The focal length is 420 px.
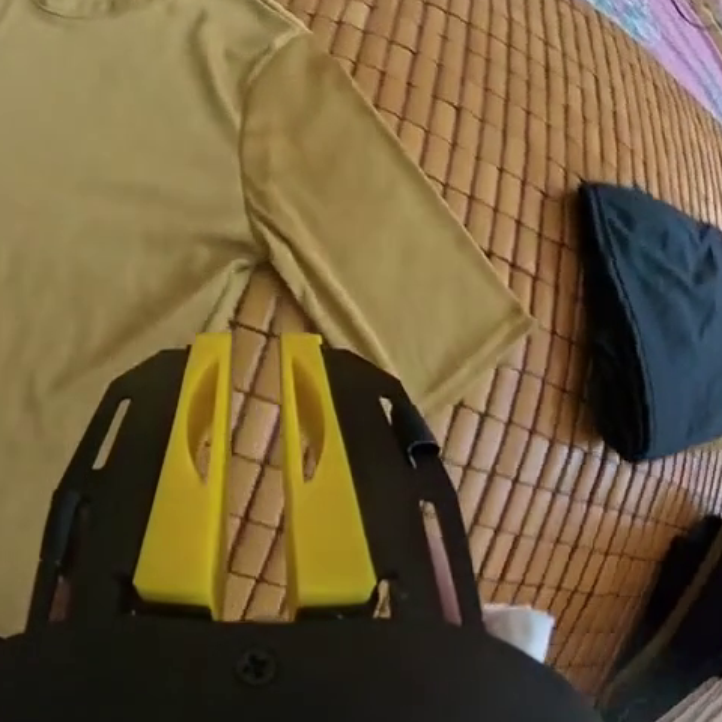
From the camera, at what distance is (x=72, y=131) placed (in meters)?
0.22

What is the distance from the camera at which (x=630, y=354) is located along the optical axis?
0.30 metres

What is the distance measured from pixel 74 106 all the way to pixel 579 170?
43.7 centimetres

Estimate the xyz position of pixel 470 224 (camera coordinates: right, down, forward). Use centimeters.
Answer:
(8.6, -10.1, 31.1)

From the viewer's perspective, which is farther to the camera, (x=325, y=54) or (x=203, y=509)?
(x=325, y=54)

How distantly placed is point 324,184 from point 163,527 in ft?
0.86

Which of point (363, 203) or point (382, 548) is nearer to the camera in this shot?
point (382, 548)

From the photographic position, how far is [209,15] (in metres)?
0.26

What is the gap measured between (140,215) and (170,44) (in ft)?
0.50

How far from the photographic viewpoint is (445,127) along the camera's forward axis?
1.021ft

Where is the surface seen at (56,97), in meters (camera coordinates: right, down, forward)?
(-0.217, -0.200, 0.217)

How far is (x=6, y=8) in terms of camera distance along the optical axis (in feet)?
0.64

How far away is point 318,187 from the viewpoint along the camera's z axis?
274 mm

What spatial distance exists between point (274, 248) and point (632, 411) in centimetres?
28.9

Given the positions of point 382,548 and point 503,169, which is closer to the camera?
point 382,548

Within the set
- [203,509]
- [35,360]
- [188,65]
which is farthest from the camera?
[188,65]

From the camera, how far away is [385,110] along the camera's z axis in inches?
11.63

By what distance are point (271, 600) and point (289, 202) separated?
27.0 cm

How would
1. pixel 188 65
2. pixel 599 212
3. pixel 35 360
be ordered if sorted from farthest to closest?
pixel 599 212 > pixel 188 65 > pixel 35 360

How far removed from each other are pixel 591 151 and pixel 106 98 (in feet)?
1.43

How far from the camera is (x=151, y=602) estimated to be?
5.3 centimetres

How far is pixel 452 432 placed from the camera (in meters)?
0.30

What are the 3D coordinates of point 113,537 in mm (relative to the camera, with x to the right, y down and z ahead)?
(-40, 31, 58)
